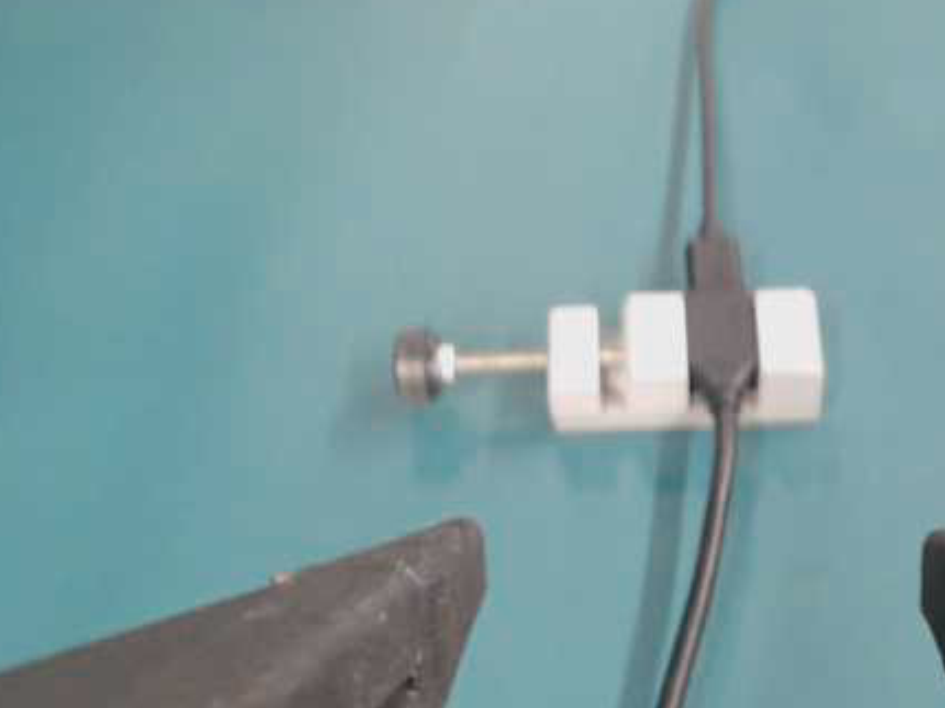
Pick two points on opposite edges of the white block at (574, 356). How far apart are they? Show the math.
Physical size ≈ 3.0 cm
Edges: (574, 306), (574, 427)
Apparent size = 427 - 306 = 121 px
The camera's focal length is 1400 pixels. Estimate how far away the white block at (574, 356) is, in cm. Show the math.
Distance from the camera = focal length * physical size / apparent size = 1400 * 3.0 / 121 = 34.7 cm
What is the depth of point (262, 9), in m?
0.441
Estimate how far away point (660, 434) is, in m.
0.347
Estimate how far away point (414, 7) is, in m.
0.440
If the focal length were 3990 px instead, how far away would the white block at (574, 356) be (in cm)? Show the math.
Distance from the camera = focal length * physical size / apparent size = 3990 * 3.0 / 121 = 98.9 cm
